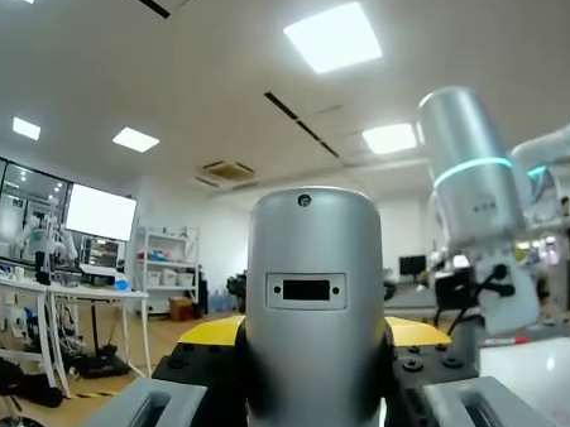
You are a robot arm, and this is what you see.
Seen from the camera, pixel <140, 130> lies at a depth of 3.098 m.
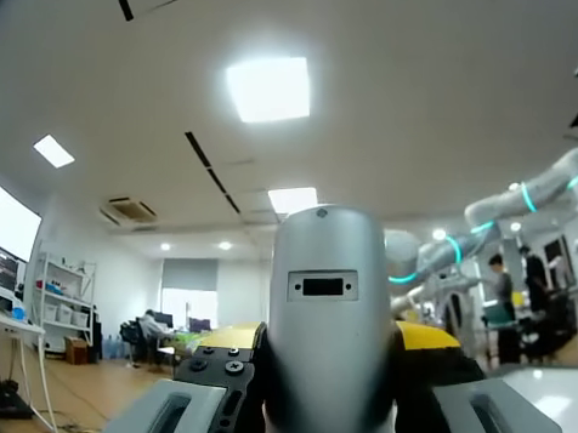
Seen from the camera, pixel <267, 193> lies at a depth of 3.327 m.
